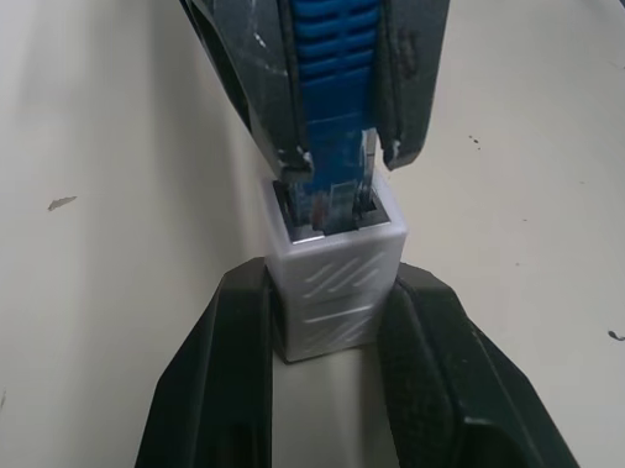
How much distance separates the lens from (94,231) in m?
0.110

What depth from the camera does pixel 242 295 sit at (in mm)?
78

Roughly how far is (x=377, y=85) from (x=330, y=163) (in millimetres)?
12

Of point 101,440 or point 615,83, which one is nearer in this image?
point 101,440

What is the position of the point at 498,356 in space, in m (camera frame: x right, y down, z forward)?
(0.025, 0.017, 0.068)

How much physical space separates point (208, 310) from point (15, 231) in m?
0.065

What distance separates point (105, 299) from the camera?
102mm

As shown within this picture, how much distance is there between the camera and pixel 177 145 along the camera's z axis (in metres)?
0.125

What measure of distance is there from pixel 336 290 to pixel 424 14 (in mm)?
43

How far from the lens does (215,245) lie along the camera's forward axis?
0.110 metres

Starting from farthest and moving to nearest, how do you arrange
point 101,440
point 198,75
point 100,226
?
point 198,75 > point 100,226 > point 101,440

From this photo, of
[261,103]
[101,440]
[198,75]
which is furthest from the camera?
[198,75]

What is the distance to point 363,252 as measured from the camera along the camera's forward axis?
76 millimetres

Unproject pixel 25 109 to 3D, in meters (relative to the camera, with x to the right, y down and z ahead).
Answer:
(-0.080, -0.035, 0.129)

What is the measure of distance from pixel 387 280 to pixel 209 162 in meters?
0.061

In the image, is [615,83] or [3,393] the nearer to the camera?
[3,393]

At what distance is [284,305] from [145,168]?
6.1cm

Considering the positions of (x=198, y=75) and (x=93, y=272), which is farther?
(x=198, y=75)

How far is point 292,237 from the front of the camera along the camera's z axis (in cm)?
7.4

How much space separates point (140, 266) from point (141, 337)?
17 millimetres

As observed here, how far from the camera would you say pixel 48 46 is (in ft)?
0.466

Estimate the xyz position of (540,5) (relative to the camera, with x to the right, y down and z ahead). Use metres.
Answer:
(0.073, -0.073, 0.158)

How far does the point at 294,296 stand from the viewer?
8.0 cm
